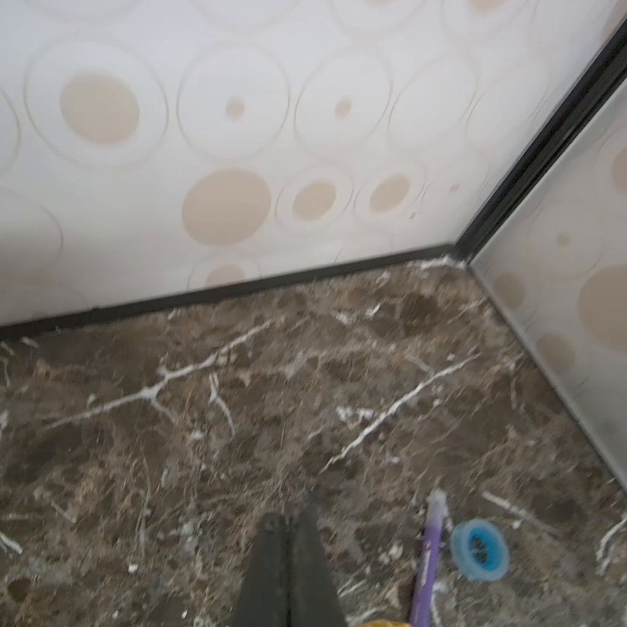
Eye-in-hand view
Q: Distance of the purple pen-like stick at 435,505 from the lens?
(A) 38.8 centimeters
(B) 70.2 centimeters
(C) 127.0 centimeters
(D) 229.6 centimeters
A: A
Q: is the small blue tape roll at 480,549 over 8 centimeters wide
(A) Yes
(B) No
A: B
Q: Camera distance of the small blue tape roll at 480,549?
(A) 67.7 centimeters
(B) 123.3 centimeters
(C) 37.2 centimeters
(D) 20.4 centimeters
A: C
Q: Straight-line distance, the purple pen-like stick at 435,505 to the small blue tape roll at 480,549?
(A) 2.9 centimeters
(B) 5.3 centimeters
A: B
